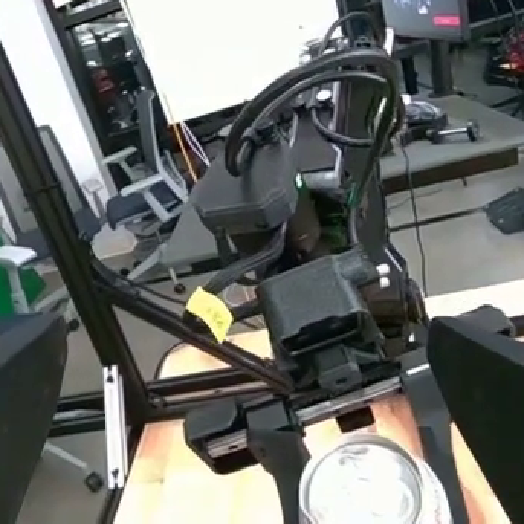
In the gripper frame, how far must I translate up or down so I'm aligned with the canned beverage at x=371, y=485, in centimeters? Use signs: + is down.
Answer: 12.0
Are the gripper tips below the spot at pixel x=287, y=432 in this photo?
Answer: no
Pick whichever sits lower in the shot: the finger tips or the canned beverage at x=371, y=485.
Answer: the canned beverage at x=371, y=485
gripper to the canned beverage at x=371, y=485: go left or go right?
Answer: right
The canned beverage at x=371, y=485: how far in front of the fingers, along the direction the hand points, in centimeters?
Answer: 7.2
